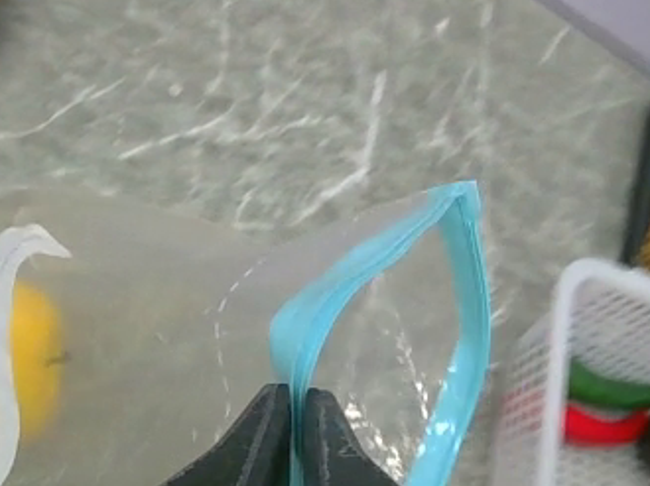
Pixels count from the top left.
Question: Need depth of point (235, 38) from the camera. Answer in centimeters. Tell me briefly.
Answer: About 56.9 cm from the camera.

Question: Give the depth of point (42, 168) relative to the camera. Answer in centimeters. Tell me briefly.
Answer: Approximately 47.2 cm.

Question: What's the distance to point (113, 71) from the camera position? Answer in centimeters. Answer in a sentence.
Answer: It's 51.5 cm away.

Question: Is point (324, 459) or is point (186, 235) the farther one from the camera? Answer in a sentence.
Answer: My answer is point (186, 235).

Question: i need the depth for point (170, 16)
Answer in centimeters. Answer in a sentence.
Answer: Point (170, 16) sits about 54.9 cm away.

Question: Estimate the distance that separates point (113, 71) and point (186, 235). Answer in centimeters. Answer in a sentence.
Answer: The distance is about 11.9 cm.

Question: i need the depth for point (481, 449)
Answer in centimeters. Answer in a sentence.
Answer: It's 54.4 cm away.

Question: How far is point (42, 168) to point (170, 16)? Answer in centimeters. Answer in a sentence.
Answer: I get 15.0 cm.

